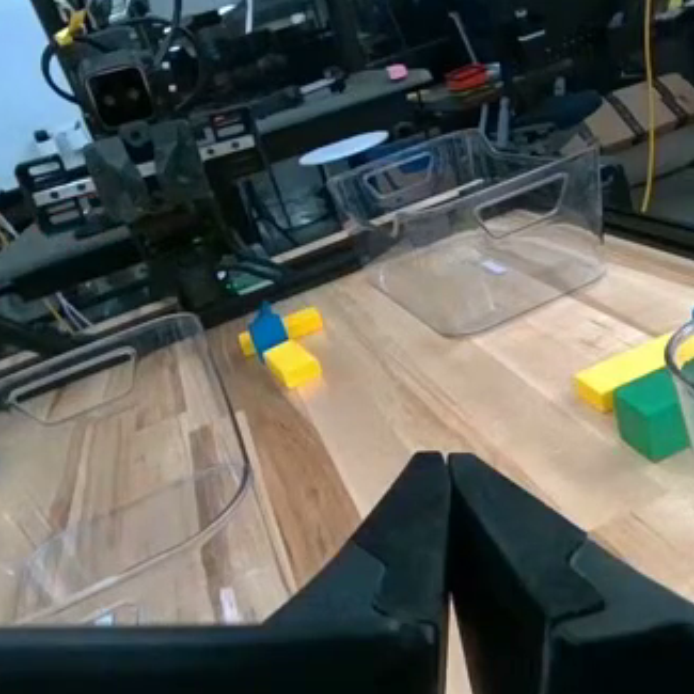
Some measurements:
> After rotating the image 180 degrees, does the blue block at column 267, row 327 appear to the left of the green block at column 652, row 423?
no
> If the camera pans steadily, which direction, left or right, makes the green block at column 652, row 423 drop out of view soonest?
left
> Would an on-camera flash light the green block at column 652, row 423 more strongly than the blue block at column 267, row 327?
yes
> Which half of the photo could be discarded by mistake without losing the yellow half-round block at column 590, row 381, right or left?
left
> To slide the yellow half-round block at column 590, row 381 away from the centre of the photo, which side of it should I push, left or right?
left
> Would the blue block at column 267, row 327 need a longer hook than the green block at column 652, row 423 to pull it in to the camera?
yes
